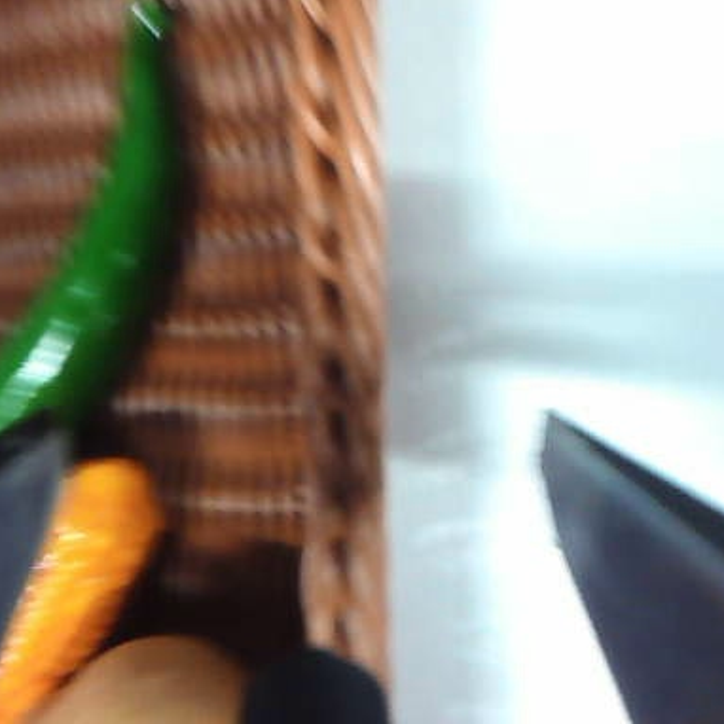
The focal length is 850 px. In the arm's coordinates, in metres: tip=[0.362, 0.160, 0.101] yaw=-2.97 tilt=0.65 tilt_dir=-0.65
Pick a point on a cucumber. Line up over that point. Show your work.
Cucumber: pixel (88, 290)
Where the gripper would land: (326, 426)
Gap right in the picture ≈ -0.070 m
Gap up in the picture ≈ 0.024 m
Picture right, in the arm's axes = (cos(yaw), sin(yaw)) = (cos(-2.97), sin(-2.97)) = (-0.985, -0.171)
Picture up, in the arm's axes = (-sin(yaw), cos(yaw)) = (0.171, -0.985)
Move = gap right × picture right + gap up × picture up = -0.070 × (-0.985, -0.171) + 0.024 × (0.171, -0.985) = (0.073, -0.012) m
New position = tip + move = (0.362, 0.160) + (0.073, -0.012) = (0.435, 0.148) m
Distance to move = √(0.073² + (-0.012)²) = 0.074 m
Lined up to begin with (within 0.02 m)? 0.074 ≥ 0.02, so no
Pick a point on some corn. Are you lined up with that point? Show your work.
Corn: pixel (69, 575)
Where the gripper would land: (326, 426)
Gap right in the picture ≈ -0.062 m
Gap up in the picture ≈ -0.035 m
Picture right, in the arm's axes = (cos(yaw), sin(yaw)) = (cos(-2.97), sin(-2.97)) = (-0.985, -0.171)
Picture up, in the arm's axes = (-sin(yaw), cos(yaw)) = (0.171, -0.985)
Move = gap right × picture right + gap up × picture up = -0.062 × (-0.985, -0.171) + (-0.035) × (0.171, -0.985) = (0.055, 0.045) m
New position = tip + move = (0.362, 0.160) + (0.055, 0.045) = (0.417, 0.205) m
Distance to move = √(0.055² + 0.045²) = 0.071 m
Lined up (within 0.02 m)? 0.071 ≥ 0.02, so no
